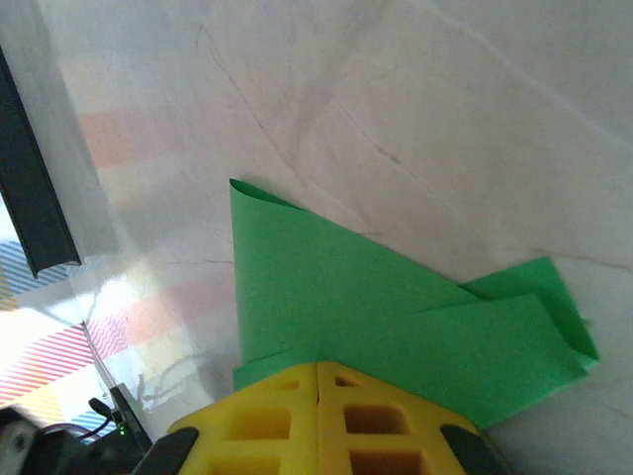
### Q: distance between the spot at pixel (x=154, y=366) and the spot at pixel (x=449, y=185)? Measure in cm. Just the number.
26.4

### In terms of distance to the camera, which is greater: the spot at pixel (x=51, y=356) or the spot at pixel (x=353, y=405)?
spot at pixel (x=51, y=356)

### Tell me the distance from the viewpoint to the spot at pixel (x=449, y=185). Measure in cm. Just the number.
5.4

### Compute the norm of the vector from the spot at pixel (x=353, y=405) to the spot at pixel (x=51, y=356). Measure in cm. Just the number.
78.3

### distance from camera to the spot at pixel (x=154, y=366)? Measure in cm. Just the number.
26.5

